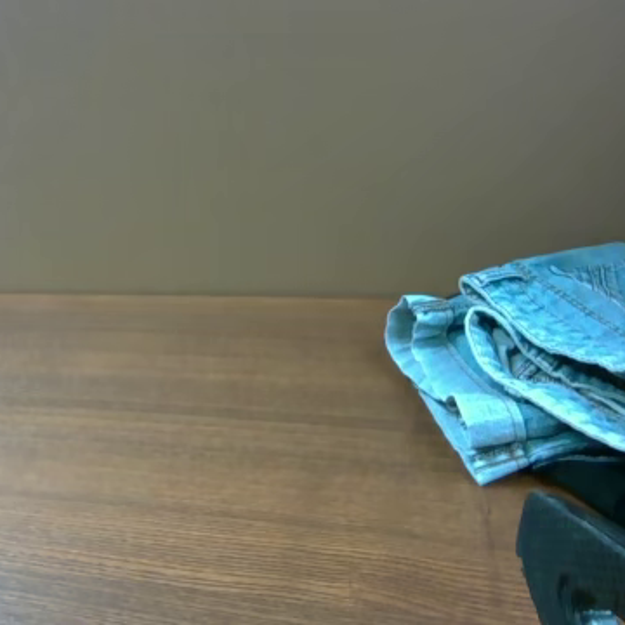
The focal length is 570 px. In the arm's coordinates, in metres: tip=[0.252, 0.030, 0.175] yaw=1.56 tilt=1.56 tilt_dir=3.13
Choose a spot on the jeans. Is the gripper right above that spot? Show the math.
Jeans: at (596, 348)
Where the gripper would land: below the picture
Error right in the picture: about 0.205 m
Error up in the picture: about 0.244 m
Picture right, in the arm's axes = (cos(yaw), sin(yaw)) = (cos(1.56), sin(1.56)) = (0.011, 1.000)
Picture up, in the arm's axes = (-sin(yaw), cos(yaw)) = (-1.000, 0.011)
Move = error right * picture right + error up * picture up = 0.205 * (0.011, 1.000) + 0.244 * (-1.000, 0.011) = (-0.242, 0.208) m
Goal = tip + move = (0.252, 0.030) + (-0.242, 0.208) = (0.010, 0.238) m
Length of the move = sqrt((-0.242)^2 + 0.208^2) = 0.319 m
Lined up (within 0.02 m)? 0.319 >= 0.02, so no
